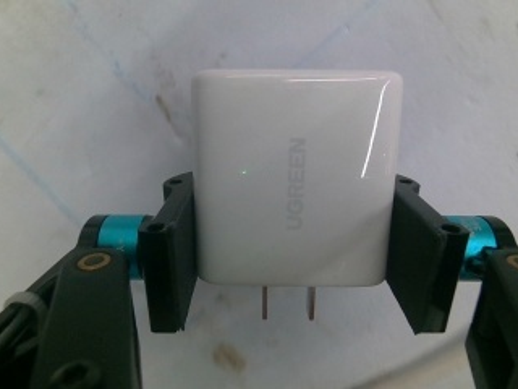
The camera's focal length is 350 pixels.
The z-distance from the camera to the white charger block is 83 mm.
The width across the white charger block works out to 49 mm.
